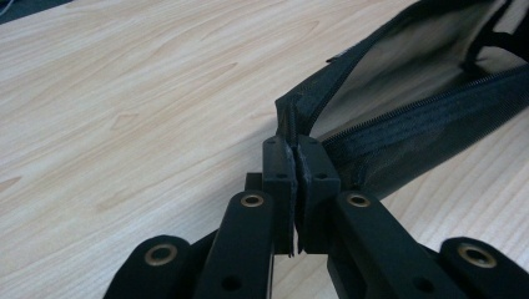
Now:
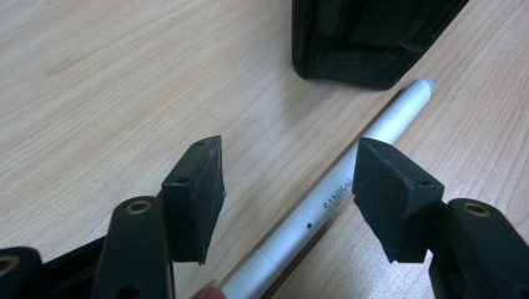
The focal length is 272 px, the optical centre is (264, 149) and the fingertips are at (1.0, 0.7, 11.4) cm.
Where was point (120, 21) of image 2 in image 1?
[170, 158]
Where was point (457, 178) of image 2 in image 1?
out of view
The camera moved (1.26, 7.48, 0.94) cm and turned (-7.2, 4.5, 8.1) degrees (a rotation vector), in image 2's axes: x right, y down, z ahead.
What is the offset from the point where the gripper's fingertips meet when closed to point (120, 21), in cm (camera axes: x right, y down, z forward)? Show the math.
In image 1: (170, 158)
Lens distortion: small
With the camera's turn undone = (170, 158) rotated by (7.2, -4.5, -8.1) degrees = (145, 139)
Shift in y = 139 - 21 = 118 px
Pixels from centre = 139 - 149 = -10 px
Depth = (focal length * move down - pixels from centre * move ahead) / shift = (272 * 7.48 - (-10) * 0.94) / 118 = (2034.56 - (-9.4)) / 118 = 2043.96 / 118 = 17.3 cm
Right of the camera ~ -9.3 cm
Down from the camera ~ -8.3 cm
Offset = (right, down, depth) - fingertips = (-9.3, -8.3, 17.3) - (1.0, 0.7, 11.4) = (-10.3, -9.0, 5.9) cm
Between the fingers? no
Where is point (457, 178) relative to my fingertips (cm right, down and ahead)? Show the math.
In image 1: out of view, so can't triangulate
Depth ~ 12.7 cm
Right of the camera = (x - centre x) * depth / focal length = (457 - 264) * 12.7 / 272 = 9.0 cm
Down from the camera = (y - centre y) * depth / focal length = (178 - 149) * 12.7 / 272 = 1.4 cm
Offset = (right, down, depth) - fingertips = (9.0, 1.4, 12.7) - (1.0, 0.7, 11.4) = (8.0, 0.7, 1.3) cm
Between the fingers? no
